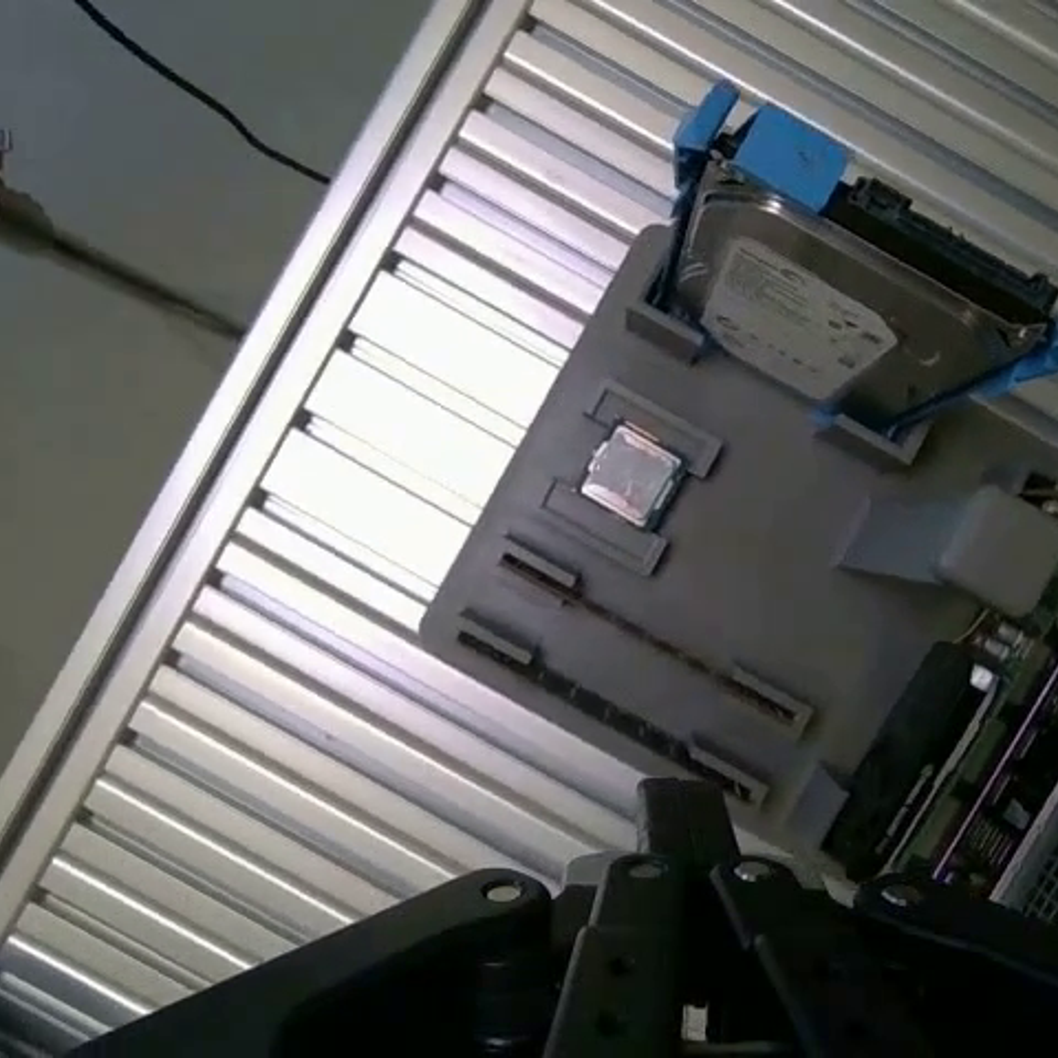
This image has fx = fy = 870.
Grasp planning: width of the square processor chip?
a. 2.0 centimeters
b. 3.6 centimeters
b

